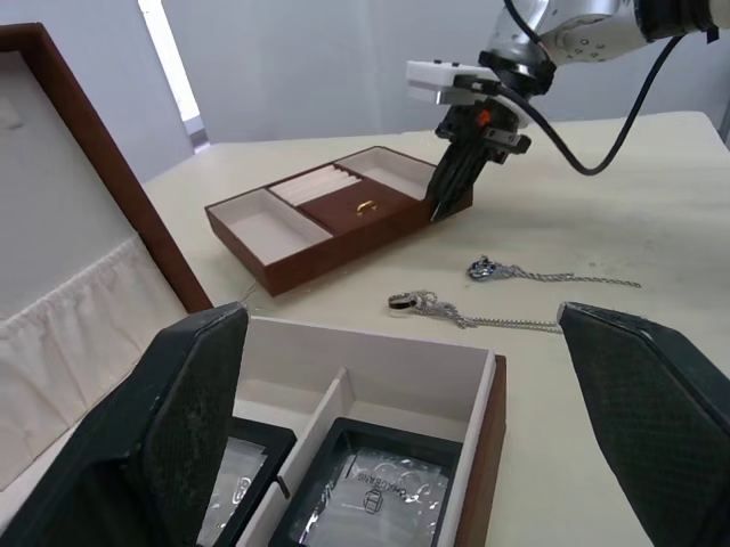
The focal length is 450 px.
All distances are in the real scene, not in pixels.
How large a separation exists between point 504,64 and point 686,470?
33.1 cm

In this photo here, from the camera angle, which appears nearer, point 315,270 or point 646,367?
point 646,367

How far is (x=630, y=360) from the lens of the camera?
0.074m

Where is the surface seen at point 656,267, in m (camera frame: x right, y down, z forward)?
(0.204, -0.002, 0.311)

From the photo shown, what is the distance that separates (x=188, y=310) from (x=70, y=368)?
2.79 inches

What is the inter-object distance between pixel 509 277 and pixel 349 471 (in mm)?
192

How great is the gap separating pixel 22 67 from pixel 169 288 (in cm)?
13.0

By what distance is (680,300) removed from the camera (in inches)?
10.96

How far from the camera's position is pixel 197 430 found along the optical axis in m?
0.070

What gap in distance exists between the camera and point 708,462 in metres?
0.060

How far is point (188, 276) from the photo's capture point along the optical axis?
262 mm

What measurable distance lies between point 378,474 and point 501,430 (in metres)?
0.061

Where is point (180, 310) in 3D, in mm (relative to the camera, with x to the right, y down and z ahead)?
(-113, 25, 276)

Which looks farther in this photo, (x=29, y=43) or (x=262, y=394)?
(x=262, y=394)

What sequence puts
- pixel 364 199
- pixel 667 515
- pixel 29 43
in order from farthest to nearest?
pixel 364 199, pixel 29 43, pixel 667 515

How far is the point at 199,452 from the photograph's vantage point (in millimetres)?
71

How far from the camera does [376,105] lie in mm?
835

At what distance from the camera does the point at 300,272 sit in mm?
350

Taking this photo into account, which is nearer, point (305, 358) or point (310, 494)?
point (310, 494)

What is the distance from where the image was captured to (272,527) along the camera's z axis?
0.621ft

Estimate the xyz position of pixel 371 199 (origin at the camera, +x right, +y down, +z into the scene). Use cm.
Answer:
(0.6, -6.8, 43.8)

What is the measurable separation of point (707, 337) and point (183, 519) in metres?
0.286

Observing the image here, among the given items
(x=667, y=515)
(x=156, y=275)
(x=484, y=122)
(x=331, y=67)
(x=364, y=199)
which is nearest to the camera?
(x=667, y=515)
